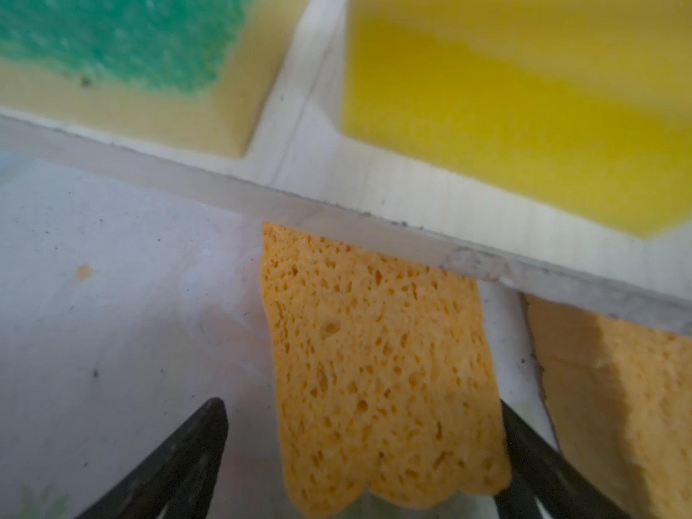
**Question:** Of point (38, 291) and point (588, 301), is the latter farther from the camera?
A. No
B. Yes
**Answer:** A

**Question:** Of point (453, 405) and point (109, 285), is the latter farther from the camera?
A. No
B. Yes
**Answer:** B

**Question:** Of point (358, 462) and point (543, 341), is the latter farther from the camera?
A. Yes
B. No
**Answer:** A

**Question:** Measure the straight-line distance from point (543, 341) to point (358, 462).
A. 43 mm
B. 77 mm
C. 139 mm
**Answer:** B

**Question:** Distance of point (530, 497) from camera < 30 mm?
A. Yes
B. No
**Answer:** B

